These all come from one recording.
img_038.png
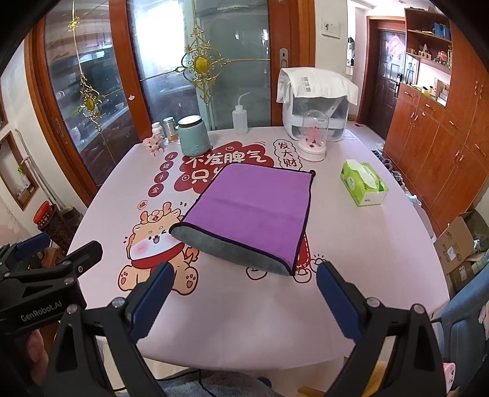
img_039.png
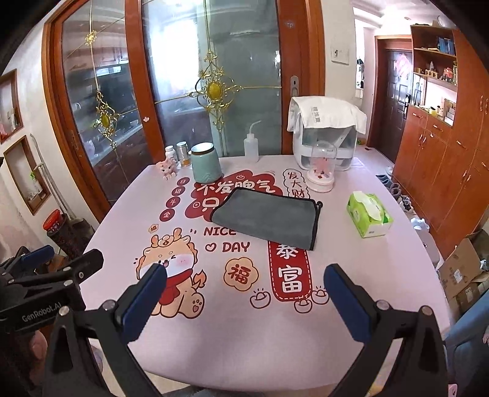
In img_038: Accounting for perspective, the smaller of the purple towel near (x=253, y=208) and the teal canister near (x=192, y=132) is the teal canister.
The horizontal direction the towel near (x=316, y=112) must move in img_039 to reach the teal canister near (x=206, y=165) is left.
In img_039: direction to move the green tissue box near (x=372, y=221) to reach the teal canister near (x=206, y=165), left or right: left
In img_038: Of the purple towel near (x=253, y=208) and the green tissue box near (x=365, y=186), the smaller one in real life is the green tissue box.
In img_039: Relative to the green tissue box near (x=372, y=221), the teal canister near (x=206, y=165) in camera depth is farther.
